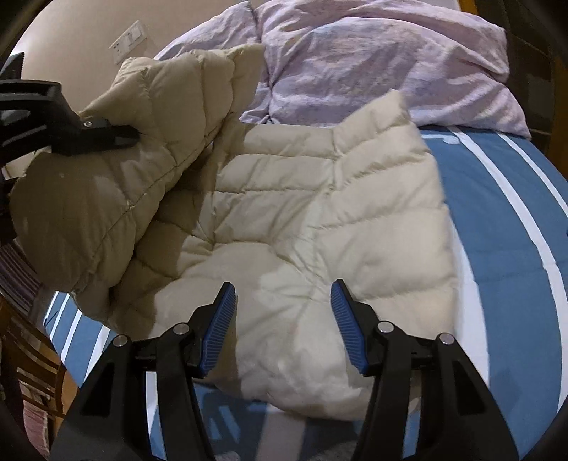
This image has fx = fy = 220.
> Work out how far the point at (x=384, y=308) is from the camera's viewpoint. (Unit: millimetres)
about 97 millimetres
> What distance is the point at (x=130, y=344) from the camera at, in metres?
about 0.058 metres
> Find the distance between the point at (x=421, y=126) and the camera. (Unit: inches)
about 11.9 inches
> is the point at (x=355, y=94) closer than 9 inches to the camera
no
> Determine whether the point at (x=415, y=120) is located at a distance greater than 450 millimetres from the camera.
no
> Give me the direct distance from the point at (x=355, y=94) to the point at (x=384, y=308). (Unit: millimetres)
about 364 millimetres
